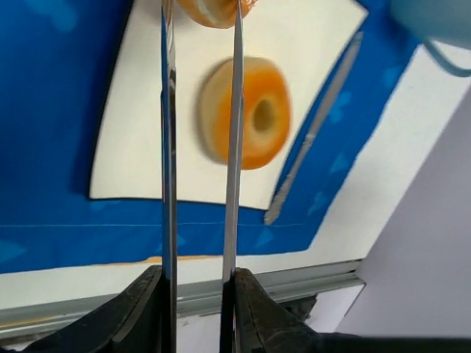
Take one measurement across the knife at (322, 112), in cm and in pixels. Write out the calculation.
Actual size ~ 23.0 cm
Opposite edges: (267, 224), (362, 32)
Size in the image = sqrt((362 - 267)**2 + (224 - 32)**2) = 214 px
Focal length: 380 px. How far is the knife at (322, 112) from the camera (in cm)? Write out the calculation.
Distance from the camera = focal length * actual size / size in the image = 380 * 23.0 / 214 = 40.8 cm
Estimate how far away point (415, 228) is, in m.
0.738
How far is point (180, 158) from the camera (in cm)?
32.1
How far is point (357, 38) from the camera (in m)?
0.384
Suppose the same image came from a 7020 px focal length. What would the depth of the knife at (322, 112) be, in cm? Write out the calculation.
Distance from the camera = focal length * actual size / size in the image = 7020 * 23.0 / 214 = 754.5 cm
